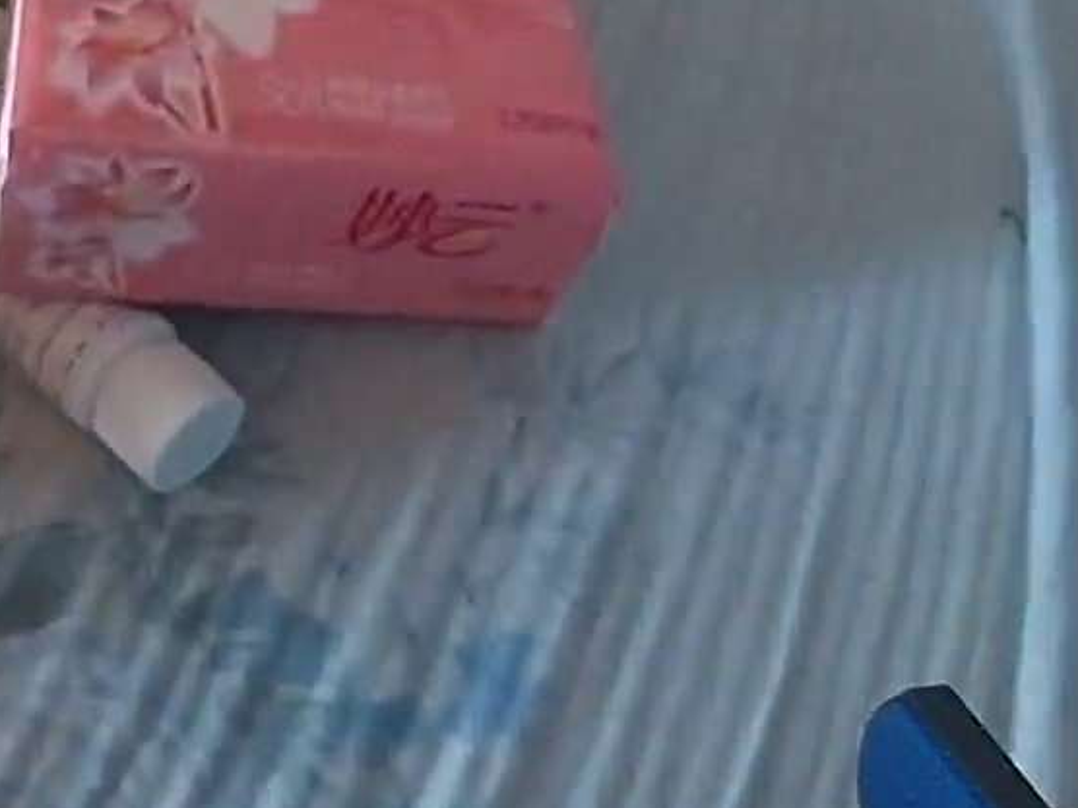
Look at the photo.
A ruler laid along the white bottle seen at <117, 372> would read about 2 inches.
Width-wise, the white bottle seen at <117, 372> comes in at 1 inch.
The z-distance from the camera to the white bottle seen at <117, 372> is 9 inches.
